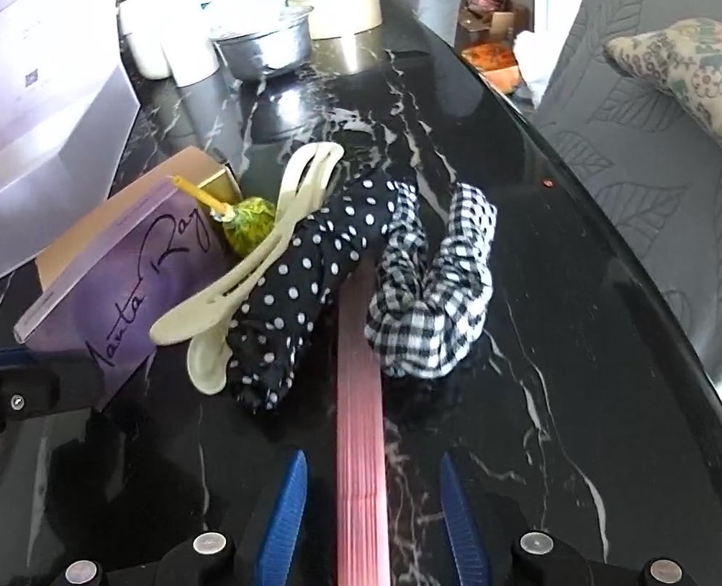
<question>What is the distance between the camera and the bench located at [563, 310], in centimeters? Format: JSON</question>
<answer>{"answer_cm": 15.6}</answer>
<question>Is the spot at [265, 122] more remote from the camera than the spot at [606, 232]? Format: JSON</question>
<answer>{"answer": true}</answer>
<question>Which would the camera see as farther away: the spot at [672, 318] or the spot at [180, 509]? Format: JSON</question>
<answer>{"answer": "spot at [672, 318]"}</answer>
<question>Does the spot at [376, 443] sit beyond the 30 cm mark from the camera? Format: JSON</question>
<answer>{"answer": false}</answer>
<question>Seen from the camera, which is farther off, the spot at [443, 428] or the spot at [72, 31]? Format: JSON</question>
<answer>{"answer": "spot at [72, 31]"}</answer>
